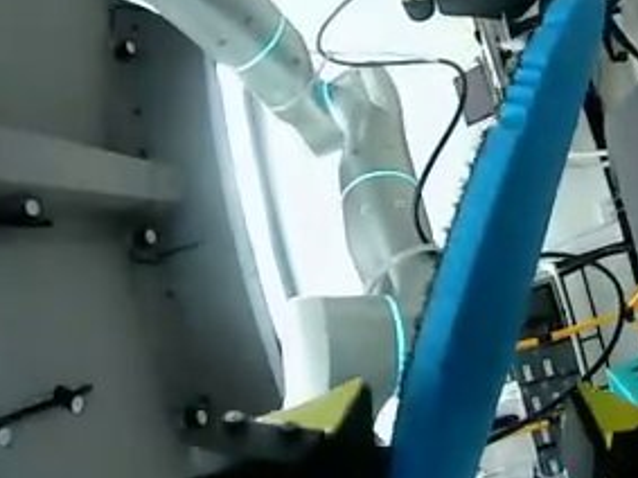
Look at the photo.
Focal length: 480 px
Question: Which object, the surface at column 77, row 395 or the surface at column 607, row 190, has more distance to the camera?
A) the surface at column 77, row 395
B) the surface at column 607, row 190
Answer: B)

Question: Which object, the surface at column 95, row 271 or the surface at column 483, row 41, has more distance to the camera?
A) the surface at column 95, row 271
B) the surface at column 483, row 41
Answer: A)

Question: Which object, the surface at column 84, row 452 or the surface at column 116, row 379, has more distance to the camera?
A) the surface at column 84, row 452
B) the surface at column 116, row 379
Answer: B)

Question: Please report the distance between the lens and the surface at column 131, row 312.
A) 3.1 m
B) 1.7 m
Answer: A)

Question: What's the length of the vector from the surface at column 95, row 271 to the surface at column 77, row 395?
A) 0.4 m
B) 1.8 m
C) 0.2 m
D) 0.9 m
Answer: D)

